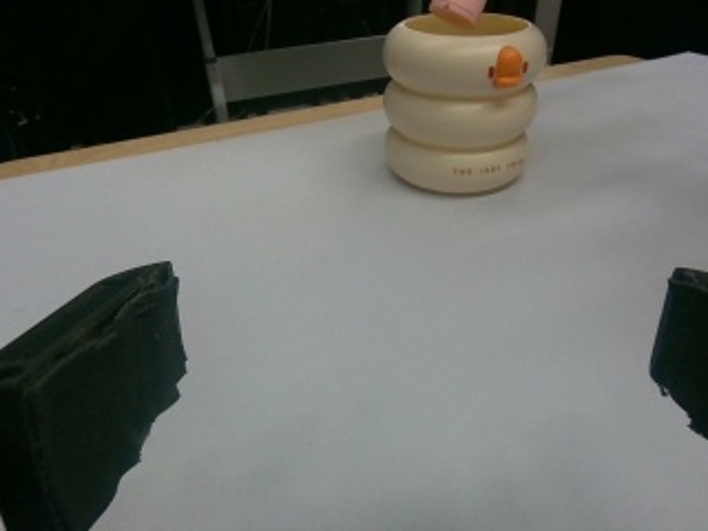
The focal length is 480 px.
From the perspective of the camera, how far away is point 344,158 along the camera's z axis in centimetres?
38.1

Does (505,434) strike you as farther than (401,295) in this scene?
No

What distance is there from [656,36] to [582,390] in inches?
42.17

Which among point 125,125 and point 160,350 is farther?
point 125,125

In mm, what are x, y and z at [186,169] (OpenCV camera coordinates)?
(-129, -74, 376)

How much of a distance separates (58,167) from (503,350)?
42.0 centimetres

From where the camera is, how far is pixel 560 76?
556mm

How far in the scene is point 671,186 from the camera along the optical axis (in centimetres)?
32.1

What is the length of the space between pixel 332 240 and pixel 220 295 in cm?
7.4

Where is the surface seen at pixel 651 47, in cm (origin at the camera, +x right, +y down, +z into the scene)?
(62.4, -45.7, 97.6)

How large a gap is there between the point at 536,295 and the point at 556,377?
53mm

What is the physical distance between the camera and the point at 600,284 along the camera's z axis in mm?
244

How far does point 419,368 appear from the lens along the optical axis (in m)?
0.206

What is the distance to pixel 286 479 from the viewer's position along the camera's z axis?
16.9cm

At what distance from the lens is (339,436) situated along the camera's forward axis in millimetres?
181

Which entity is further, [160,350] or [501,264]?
[501,264]

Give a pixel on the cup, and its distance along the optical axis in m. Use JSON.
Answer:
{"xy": [465, 105], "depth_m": 0.285}

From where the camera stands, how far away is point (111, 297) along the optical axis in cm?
7.4
